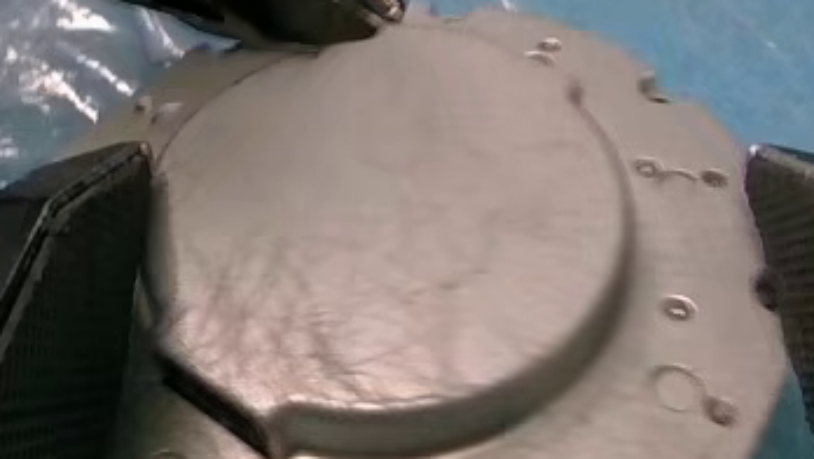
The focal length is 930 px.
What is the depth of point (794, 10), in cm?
17.2
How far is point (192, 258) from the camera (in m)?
0.095
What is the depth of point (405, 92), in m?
0.110
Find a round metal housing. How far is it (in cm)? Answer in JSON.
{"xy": [457, 378], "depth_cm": 8.1}
